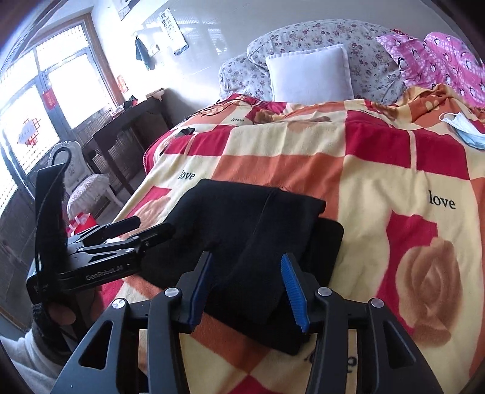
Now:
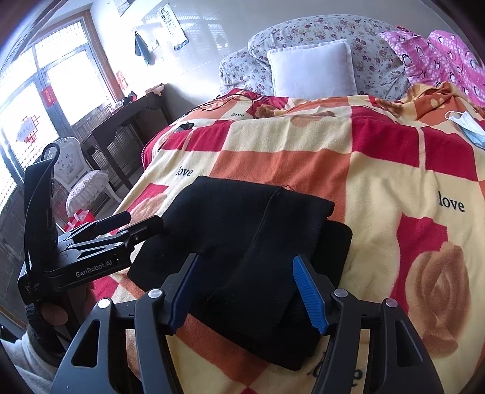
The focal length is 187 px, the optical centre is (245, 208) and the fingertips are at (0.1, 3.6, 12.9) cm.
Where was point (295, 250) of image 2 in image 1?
[288, 245]
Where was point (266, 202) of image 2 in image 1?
[263, 202]
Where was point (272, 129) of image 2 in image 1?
[270, 134]
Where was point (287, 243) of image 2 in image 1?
[282, 239]
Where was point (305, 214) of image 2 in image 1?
[299, 213]
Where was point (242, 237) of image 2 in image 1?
[242, 234]
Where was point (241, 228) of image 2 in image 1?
[241, 225]
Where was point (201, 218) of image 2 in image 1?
[205, 217]
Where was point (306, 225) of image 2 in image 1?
[299, 222]
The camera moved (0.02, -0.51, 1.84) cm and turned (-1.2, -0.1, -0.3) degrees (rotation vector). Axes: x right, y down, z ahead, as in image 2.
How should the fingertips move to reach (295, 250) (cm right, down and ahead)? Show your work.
In image 1: (288, 245)
Lens distortion: small
With the camera's turn undone = (288, 245) rotated by (1.2, 0.1, 0.3) degrees = (288, 241)
Parallax in y = 241 − 250 = -9 px, too small to triangulate
Depth by eye ≈ 13.6 cm
Right of the camera ≈ 3.8 cm
Down from the camera ≈ 3.2 cm
Offset = (right, down, depth) − fingertips = (3.8, 3.2, 13.6) − (0.1, 3.6, 12.9) = (3.7, -0.4, 0.7) cm
If I closed now, would that point be between the fingertips? maybe
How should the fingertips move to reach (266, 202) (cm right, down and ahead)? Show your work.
In image 1: (263, 202)
Lens distortion: small
With the camera's turn undone = (263, 202) rotated by (1.2, 0.1, 0.3) degrees = (263, 198)
Parallax in y = 198 − 202 = -4 px, too small to triangulate
Depth by eye ≈ 16.3 cm
Right of the camera = (x − centre x) × depth ÷ focal length = (266 − 245) × 16.3 ÷ 187 = 1.8 cm
Down from the camera = (y − centre y) × depth ÷ focal length = (202 − 208) × 16.3 ÷ 187 = -0.5 cm
Offset = (right, down, depth) − fingertips = (1.8, -0.5, 16.3) − (0.1, 3.6, 12.9) = (1.7, -4.1, 3.4) cm
If I closed now, would that point be between the fingertips? no
